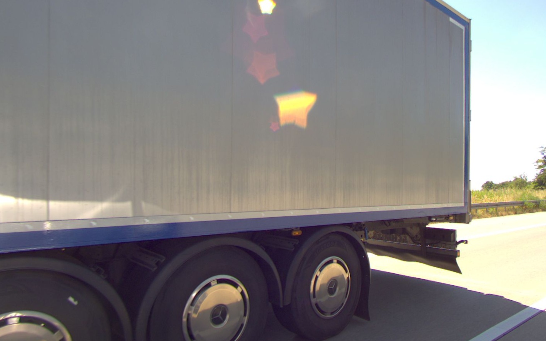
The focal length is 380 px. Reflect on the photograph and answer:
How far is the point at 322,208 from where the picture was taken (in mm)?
3386

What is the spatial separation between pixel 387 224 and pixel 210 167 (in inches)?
100

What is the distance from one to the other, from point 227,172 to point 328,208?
38.7 inches

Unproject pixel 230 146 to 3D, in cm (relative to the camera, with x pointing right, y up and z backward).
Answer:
(-32, 18, -294)

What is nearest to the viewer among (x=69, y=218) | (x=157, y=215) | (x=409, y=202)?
(x=69, y=218)

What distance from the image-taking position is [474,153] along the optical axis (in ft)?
17.8

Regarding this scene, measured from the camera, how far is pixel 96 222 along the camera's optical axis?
2204 mm

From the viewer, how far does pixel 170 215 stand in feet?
8.21

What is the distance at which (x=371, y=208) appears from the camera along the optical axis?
3.98m

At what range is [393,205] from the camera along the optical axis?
4265 millimetres

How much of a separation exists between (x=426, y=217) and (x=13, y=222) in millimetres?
4997

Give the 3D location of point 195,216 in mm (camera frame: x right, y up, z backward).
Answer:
(-529, -306, -2629)

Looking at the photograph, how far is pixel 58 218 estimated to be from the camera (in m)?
2.12

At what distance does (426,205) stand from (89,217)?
394cm

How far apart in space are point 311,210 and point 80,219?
1.85 m

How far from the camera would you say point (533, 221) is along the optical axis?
16038 mm

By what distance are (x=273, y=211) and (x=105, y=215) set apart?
4.23ft

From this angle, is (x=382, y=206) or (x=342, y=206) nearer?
(x=342, y=206)

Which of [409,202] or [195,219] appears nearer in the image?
[195,219]

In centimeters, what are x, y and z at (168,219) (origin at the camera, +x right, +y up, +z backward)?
(-68, -31, -251)

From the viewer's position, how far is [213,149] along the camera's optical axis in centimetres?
306

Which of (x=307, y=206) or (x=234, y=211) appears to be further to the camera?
(x=307, y=206)

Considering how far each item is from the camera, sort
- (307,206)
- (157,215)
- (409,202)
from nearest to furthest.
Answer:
(157,215), (307,206), (409,202)
